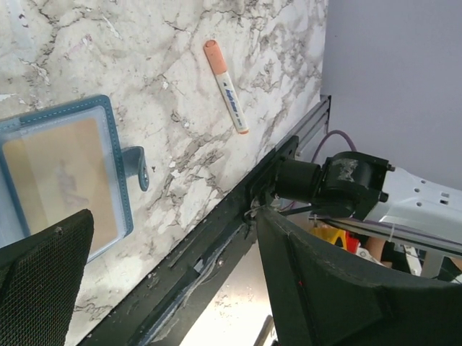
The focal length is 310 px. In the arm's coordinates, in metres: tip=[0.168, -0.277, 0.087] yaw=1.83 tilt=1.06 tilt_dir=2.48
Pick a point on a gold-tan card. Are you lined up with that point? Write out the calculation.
Gold-tan card: at (53, 158)
Going straight down, the gripper lands at: (80, 186)
Offset right in the picture ≈ -0.013 m
Offset up in the picture ≈ 0.020 m
Picture right, in the arm's axes = (cos(yaw), sin(yaw)) = (cos(1.83), sin(1.83)) = (-0.256, 0.967)
Picture up, in the arm's axes = (-sin(yaw), cos(yaw)) = (-0.967, -0.256)
Move = offset right * picture right + offset up * picture up = -0.013 * (-0.256, 0.967) + 0.020 * (-0.967, -0.256) = (-0.016, -0.018) m
Target = tip + move = (0.168, -0.277) + (-0.016, -0.018) = (0.152, -0.295) m
Distance to move = sqrt((-0.016)^2 + (-0.018)^2) = 0.024 m
Lined up (within 0.02 m)? 0.024 >= 0.02, so no
